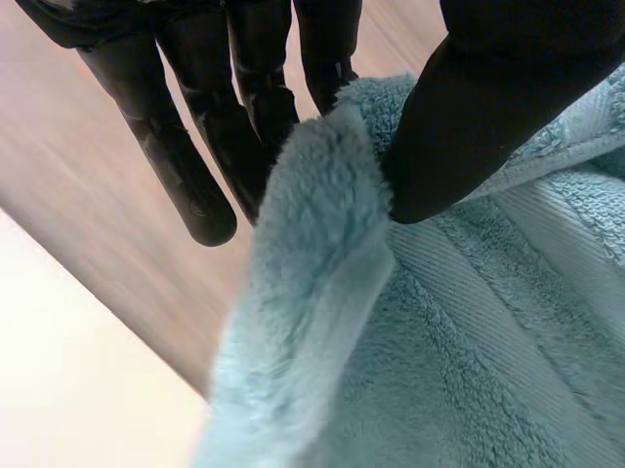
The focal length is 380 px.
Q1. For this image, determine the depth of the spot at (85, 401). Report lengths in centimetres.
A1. About 45.2 cm

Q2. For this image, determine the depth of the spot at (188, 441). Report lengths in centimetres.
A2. About 48.8 cm

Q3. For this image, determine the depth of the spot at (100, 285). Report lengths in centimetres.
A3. About 56.3 cm

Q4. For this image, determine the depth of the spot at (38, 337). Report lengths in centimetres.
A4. About 47.8 cm

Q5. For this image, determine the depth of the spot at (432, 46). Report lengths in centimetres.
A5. About 53.6 cm

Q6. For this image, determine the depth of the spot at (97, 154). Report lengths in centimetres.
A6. About 53.9 cm

